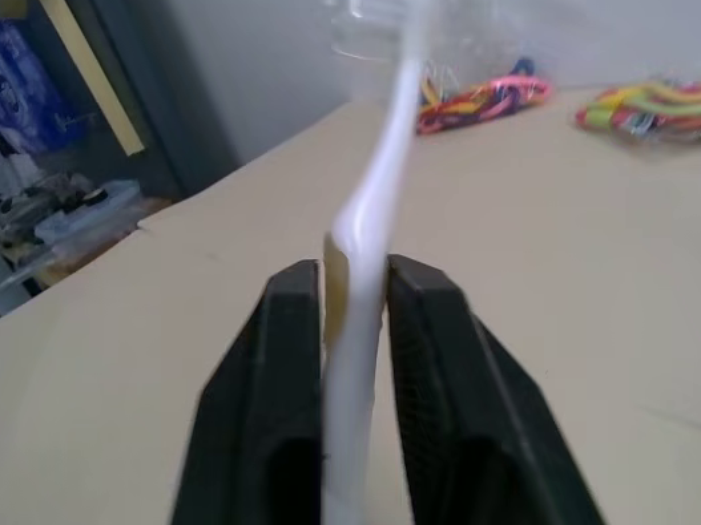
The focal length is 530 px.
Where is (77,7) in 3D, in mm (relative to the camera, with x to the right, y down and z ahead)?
(-458, -430, 842)

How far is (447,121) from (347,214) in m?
0.52

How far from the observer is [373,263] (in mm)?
93

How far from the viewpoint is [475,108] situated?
564 millimetres

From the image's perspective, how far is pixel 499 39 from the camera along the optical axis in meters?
0.61

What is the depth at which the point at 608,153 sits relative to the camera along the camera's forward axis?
1.474ft

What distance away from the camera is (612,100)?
0.45 m

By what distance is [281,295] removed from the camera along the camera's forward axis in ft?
0.24

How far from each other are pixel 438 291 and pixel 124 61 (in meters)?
0.95

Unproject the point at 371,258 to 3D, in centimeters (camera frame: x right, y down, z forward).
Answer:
(0.4, -0.1, 9.3)

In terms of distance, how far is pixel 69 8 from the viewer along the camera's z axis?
0.85 m

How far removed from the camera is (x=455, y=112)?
571 millimetres

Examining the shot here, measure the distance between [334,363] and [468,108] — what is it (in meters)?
0.52

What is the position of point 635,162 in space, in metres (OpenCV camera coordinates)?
(0.226, -0.080, 0.424)

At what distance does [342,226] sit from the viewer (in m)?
0.10

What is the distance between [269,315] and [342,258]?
26mm
